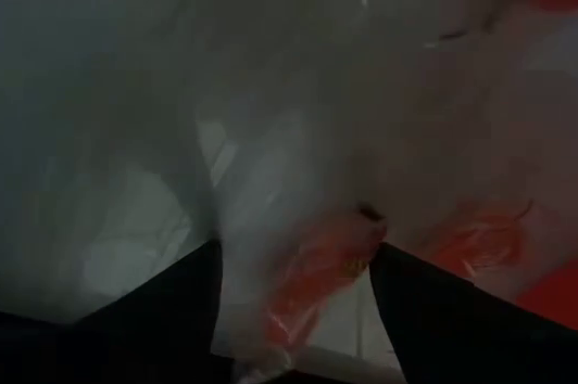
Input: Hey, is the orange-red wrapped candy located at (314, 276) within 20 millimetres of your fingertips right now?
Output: Yes
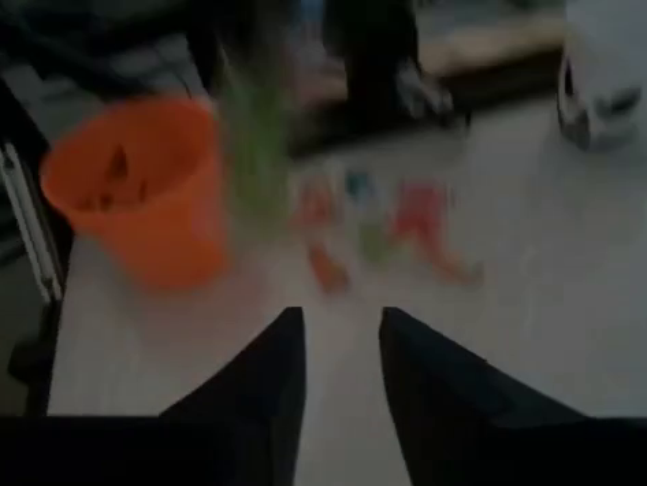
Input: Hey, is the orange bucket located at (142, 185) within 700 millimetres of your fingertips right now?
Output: Yes
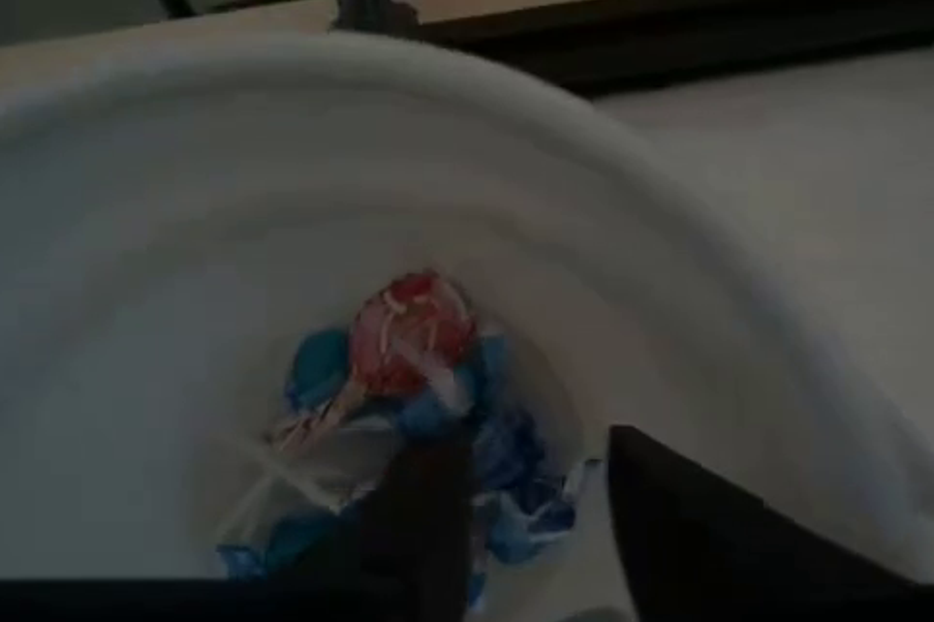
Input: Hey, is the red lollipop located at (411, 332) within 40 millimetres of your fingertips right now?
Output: No
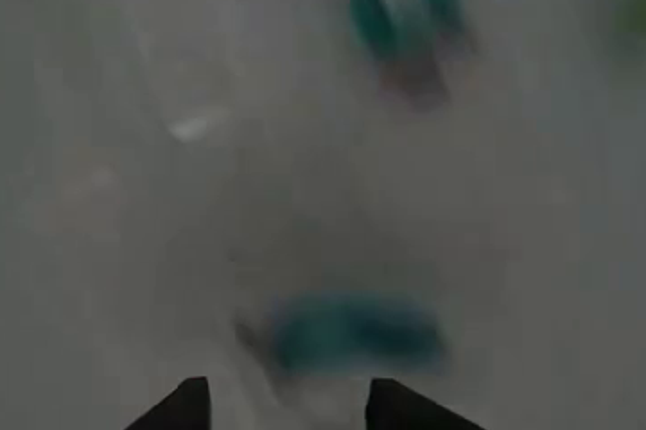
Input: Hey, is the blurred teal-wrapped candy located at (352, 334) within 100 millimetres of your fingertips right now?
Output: Yes
